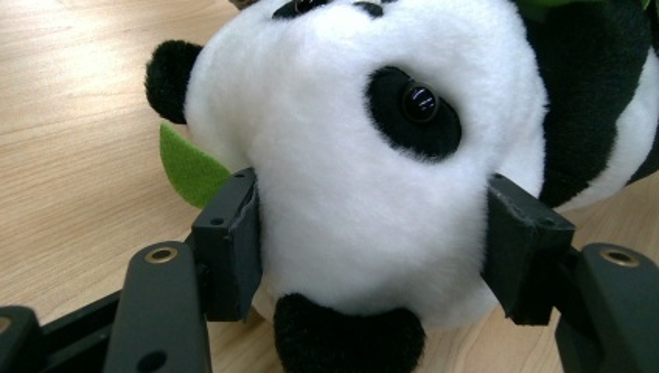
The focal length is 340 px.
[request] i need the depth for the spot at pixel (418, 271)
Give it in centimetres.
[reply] The depth at the spot at pixel (418, 271) is 7.6 cm.
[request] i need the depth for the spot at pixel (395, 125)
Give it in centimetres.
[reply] The depth at the spot at pixel (395, 125) is 7.3 cm.
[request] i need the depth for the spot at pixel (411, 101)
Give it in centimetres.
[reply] The depth at the spot at pixel (411, 101) is 7.4 cm.
